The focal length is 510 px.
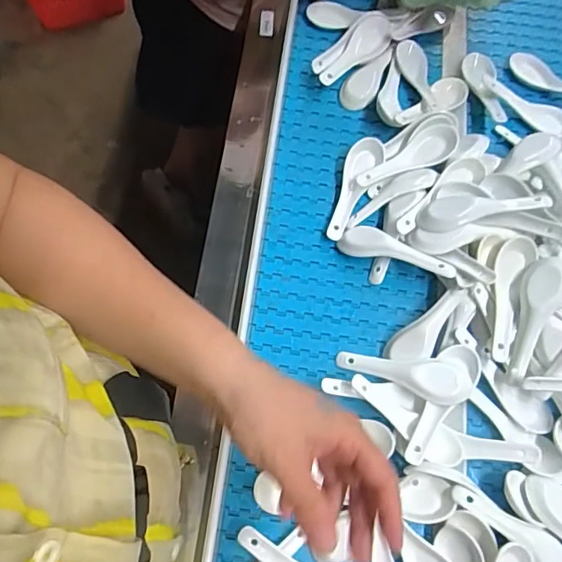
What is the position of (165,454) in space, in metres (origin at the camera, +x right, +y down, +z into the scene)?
(-0.078, 0.116, 0.334)

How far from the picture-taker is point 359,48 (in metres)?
0.652

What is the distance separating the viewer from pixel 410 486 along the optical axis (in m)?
0.444

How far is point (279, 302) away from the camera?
0.524 metres

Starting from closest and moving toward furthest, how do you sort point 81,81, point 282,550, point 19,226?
point 19,226 → point 282,550 → point 81,81

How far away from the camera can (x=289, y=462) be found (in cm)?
27.0

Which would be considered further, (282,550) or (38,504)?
(282,550)

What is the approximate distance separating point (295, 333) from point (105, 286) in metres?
0.241

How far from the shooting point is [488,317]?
1.646ft

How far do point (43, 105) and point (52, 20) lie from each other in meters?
0.343

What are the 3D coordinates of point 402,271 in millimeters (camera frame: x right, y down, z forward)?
(130, -10, 550)

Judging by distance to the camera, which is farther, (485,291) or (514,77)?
(514,77)

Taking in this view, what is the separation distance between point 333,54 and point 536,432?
18.99 inches

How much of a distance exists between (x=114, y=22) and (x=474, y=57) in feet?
4.680

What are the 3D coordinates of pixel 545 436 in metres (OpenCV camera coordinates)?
(0.249, 0.147, 0.476)

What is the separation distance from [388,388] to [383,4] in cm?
48.9

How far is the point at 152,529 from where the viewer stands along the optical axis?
0.296m

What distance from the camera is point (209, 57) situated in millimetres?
750

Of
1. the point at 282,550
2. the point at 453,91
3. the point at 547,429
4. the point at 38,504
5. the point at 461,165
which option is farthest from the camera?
the point at 453,91

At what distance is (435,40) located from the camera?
2.260 feet

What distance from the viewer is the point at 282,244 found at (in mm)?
552

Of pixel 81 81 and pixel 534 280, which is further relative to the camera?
pixel 81 81

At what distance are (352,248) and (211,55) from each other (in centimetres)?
39.8
